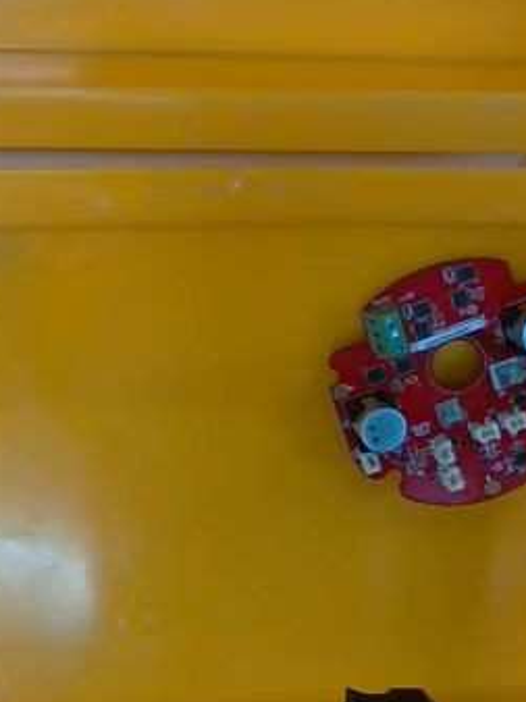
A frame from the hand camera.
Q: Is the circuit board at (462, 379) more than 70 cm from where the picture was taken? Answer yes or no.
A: No.
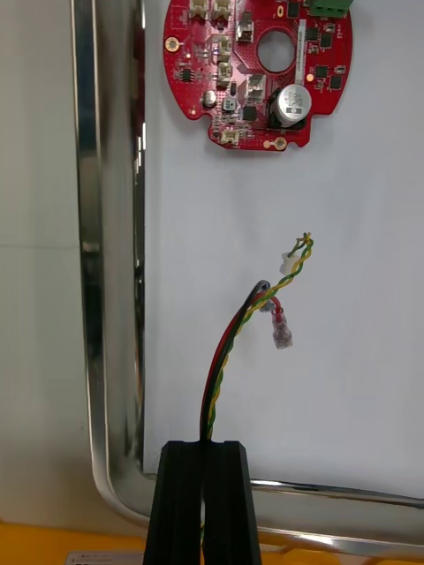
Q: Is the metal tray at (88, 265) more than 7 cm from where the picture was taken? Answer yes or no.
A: Yes.
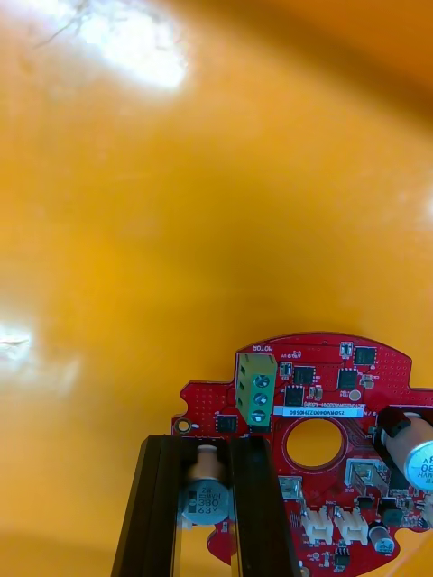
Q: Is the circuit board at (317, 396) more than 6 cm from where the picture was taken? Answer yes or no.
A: Yes.
